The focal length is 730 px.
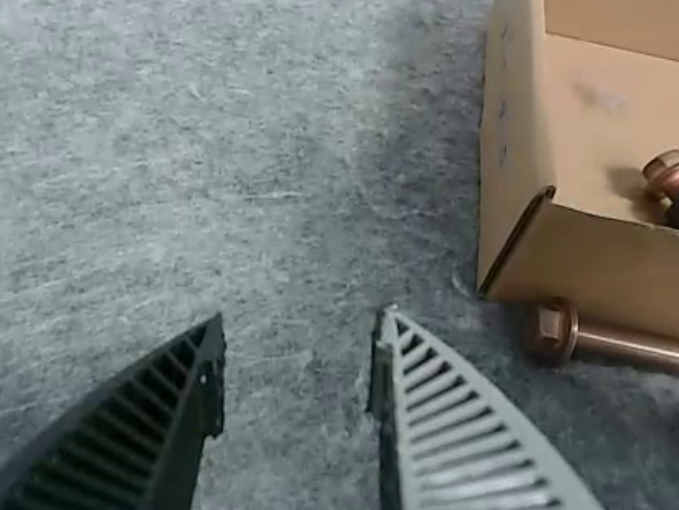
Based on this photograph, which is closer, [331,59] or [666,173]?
[666,173]

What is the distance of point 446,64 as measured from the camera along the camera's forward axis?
0.307m

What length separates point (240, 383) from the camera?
0.654 feet

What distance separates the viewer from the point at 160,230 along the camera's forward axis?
0.226 meters

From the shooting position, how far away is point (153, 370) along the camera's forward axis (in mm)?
113

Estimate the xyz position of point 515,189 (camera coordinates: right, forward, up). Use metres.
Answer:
(0.050, 0.216, 0.019)

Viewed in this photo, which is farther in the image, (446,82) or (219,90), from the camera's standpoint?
(446,82)

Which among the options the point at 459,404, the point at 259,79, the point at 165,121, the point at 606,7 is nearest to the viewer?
the point at 459,404

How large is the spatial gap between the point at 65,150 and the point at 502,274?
0.147 m

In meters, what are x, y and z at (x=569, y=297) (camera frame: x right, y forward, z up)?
(0.067, 0.226, -0.012)

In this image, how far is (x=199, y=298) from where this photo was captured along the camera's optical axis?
8.40 inches

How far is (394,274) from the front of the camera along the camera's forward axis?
0.763 feet

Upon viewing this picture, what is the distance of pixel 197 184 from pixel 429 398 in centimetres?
15.3

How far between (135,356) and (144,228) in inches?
1.79

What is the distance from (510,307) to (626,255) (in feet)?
0.127

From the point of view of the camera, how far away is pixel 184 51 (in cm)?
28.3

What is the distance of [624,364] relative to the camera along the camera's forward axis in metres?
0.227

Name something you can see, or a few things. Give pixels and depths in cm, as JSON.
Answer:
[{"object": "box", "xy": [609, 263], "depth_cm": 21.1}]
